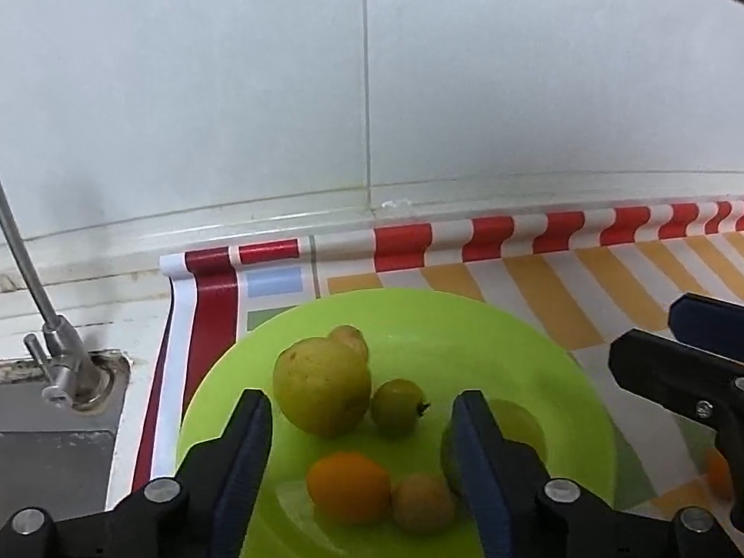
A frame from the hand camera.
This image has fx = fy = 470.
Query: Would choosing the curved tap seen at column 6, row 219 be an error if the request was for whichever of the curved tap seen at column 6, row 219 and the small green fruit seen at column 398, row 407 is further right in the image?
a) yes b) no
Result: a) yes
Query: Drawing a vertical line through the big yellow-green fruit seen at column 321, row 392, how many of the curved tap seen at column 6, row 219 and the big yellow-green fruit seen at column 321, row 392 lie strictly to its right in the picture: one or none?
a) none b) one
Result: a) none
